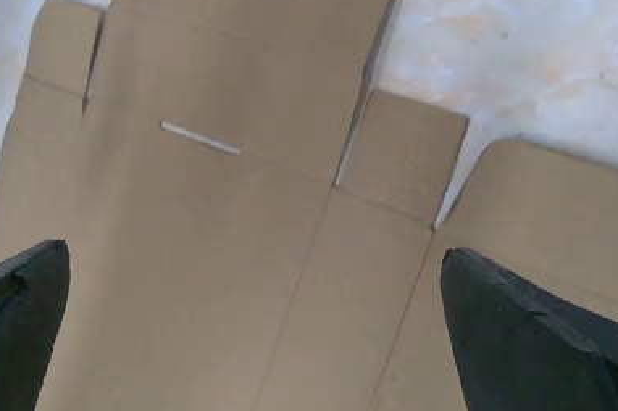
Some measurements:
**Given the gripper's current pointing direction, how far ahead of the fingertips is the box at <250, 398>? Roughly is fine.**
Around 6 centimeters

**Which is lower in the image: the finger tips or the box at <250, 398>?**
The box at <250, 398>

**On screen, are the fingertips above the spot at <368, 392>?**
Yes

